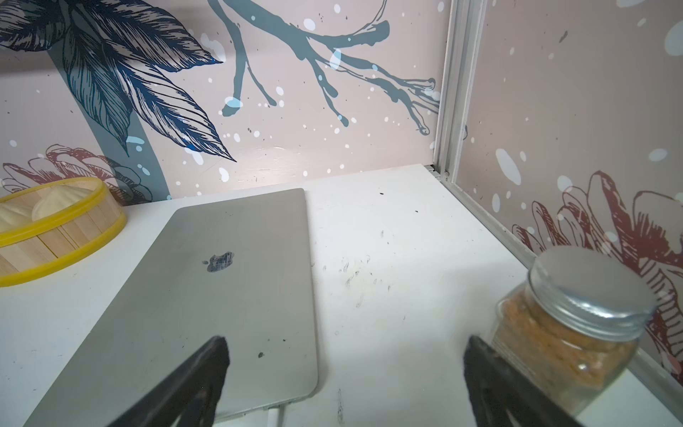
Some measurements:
remaining gripper advance to the silver laptop at (x=219, y=278) (mm)? Answer: The forward distance from the fingertips along the approach axis to the silver laptop at (x=219, y=278) is 148 mm.
